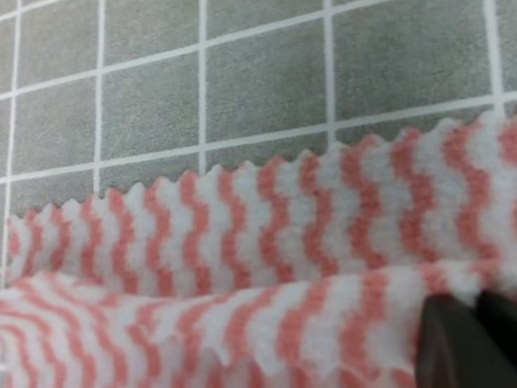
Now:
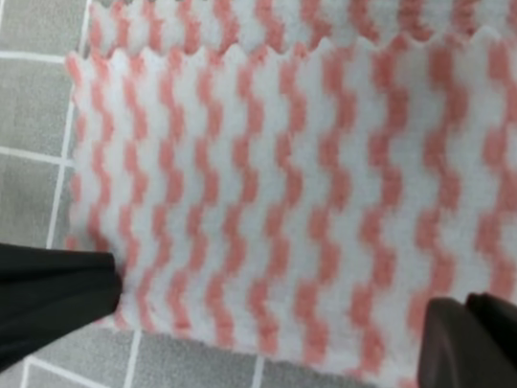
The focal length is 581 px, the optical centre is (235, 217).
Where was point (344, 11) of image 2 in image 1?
[214, 191]
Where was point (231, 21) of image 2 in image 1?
[125, 214]
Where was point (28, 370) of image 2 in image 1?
out of view
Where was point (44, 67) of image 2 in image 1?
out of view
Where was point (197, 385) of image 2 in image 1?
out of view
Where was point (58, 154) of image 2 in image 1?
out of view
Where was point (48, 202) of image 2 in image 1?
out of view
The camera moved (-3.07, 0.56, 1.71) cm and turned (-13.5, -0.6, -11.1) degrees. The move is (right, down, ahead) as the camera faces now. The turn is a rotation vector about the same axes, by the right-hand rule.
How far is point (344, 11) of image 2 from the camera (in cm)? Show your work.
Same point in image 1: (214, 191)
Lens distortion: small
Corrected for the turn = (214, 191) rotated by (13.5, 0.6, 11.1) degrees = (239, 47)
Disparity in x = 239 - 344 = -105 px
Pixels from centre = 239 - 235 = 4 px
Depth = (focal length * move right - pixels from centre * move ahead) / disparity = (581 * (-3.07) - 4 * 1.71) / (-105) = (-1783.67 - 6.84) / (-105) = -1790.51 / (-105) = 17.1 cm
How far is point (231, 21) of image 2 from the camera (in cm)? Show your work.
Same point in image 1: (125, 214)
Lens distortion: small
Corrected for the turn = (125, 214) rotated by (13.5, 0.6, 11.1) degrees = (144, 54)
Disparity in x = 144 - 231 = -87 px
Pixels from centre = 144 - 235 = -91 px
Depth = (focal length * move right - pixels from centre * move ahead) / disparity = (581 * (-3.07) - (-91) * 1.71) / (-87) = (-1783.67 - (-155.61)) / (-87) = -1628.06 / (-87) = 18.7 cm
